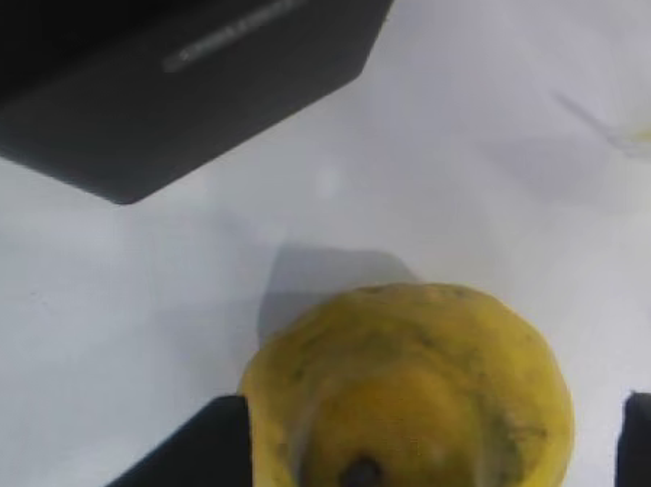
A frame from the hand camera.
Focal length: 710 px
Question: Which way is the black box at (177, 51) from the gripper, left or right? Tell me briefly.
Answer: Left, as far as I can tell.

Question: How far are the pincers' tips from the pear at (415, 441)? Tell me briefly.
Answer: The fingertips are 13 millimetres from the pear at (415, 441).

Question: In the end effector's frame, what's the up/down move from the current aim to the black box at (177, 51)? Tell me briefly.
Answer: Go 64 millimetres up.

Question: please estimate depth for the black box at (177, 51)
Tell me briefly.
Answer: Its depth is about 97 millimetres.

